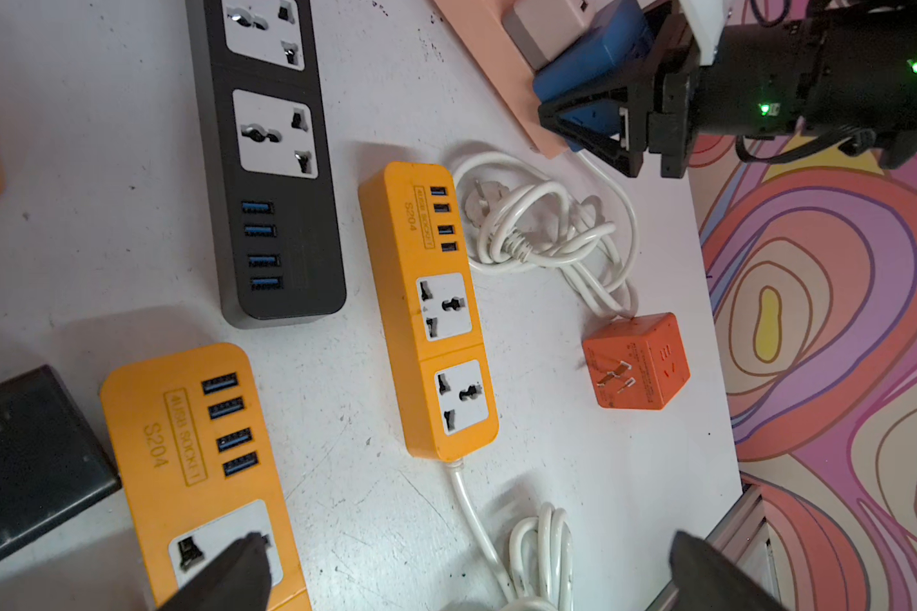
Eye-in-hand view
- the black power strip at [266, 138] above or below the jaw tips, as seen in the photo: above
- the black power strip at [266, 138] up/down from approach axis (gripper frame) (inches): up 2.7
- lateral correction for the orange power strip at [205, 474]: left
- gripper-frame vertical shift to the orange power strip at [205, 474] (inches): down 1.4
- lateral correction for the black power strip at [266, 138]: left
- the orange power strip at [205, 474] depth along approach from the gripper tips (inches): 2.4
